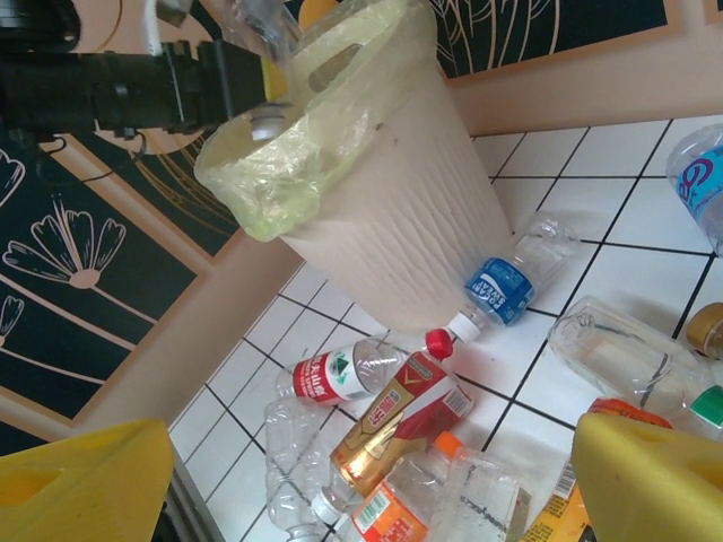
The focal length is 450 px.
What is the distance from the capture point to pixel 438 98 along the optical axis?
406mm

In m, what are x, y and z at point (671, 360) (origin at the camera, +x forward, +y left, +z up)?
(0.345, -0.243, -0.066)

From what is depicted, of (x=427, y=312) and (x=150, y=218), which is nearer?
(x=427, y=312)

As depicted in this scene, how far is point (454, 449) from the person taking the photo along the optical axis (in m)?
0.382

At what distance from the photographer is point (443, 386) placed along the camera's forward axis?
1.342 ft

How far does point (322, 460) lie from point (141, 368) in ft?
1.427

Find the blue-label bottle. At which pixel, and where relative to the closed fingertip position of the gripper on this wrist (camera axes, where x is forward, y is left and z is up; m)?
(503, 288), offset (0.350, -0.139, 0.022)

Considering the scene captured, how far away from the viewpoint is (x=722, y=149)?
0.373 metres

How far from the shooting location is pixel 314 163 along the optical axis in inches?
14.15

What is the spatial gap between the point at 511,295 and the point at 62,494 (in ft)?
1.398

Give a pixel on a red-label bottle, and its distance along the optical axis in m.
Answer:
[339, 373], 0.501 m

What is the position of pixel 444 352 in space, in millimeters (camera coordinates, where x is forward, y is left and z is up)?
(465, -87, -80)

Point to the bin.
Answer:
(395, 203)

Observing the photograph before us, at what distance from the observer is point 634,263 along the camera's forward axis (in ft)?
1.441

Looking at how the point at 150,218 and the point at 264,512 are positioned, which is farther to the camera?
the point at 150,218

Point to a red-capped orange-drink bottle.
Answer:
(392, 510)

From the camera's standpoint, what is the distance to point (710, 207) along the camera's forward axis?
0.367m

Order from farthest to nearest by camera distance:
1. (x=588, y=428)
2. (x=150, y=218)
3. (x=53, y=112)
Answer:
(x=150, y=218) → (x=53, y=112) → (x=588, y=428)

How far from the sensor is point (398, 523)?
0.358 m

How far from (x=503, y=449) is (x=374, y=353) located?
0.542 ft

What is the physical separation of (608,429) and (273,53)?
1.773 ft
